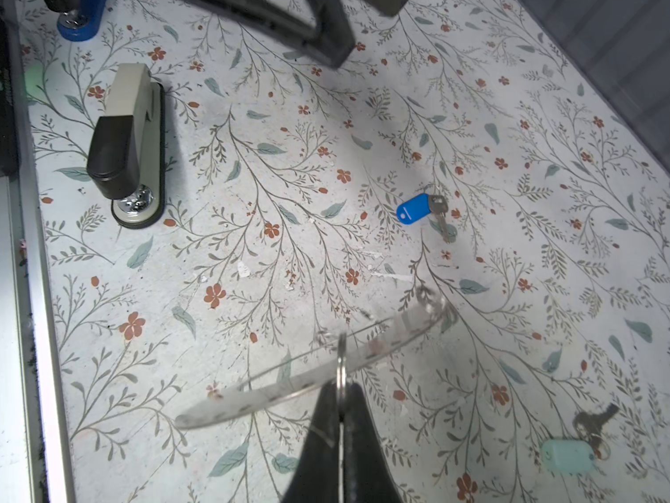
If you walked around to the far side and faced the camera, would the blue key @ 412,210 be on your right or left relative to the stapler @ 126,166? Left
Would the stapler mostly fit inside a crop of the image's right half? No
